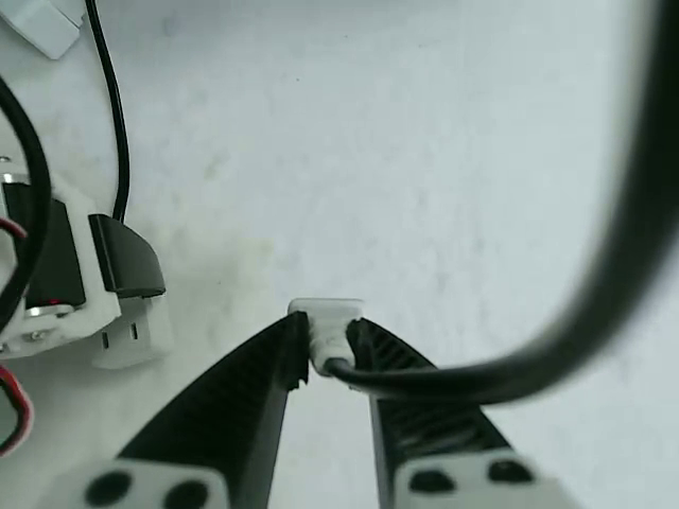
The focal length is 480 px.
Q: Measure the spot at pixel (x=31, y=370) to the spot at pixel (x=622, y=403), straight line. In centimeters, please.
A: 27.0
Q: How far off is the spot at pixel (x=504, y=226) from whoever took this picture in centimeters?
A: 24.5
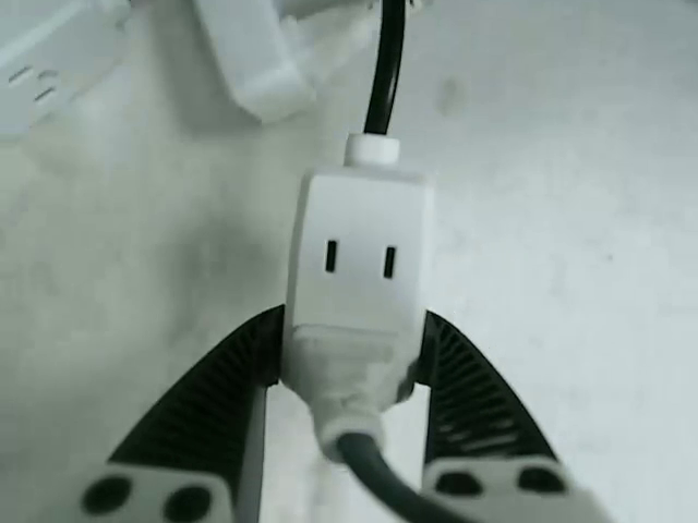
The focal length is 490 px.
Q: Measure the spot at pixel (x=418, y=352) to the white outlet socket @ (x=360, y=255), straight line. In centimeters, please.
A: 2.6
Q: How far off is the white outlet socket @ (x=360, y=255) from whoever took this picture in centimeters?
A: 11.2
